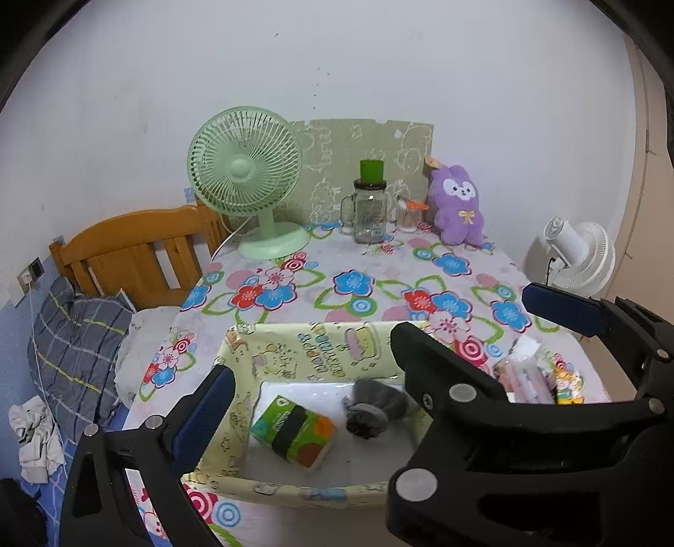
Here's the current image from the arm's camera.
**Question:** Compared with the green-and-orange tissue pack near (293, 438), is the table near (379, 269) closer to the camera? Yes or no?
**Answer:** no

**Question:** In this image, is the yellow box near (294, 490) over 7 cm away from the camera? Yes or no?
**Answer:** yes

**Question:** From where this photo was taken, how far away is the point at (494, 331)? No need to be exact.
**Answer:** 35 cm

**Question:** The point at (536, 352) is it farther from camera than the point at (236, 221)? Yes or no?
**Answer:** no

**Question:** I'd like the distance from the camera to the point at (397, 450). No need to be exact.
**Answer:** 22 cm

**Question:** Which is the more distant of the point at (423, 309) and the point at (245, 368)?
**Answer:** the point at (423, 309)

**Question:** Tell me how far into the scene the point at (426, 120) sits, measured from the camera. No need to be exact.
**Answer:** 53 cm

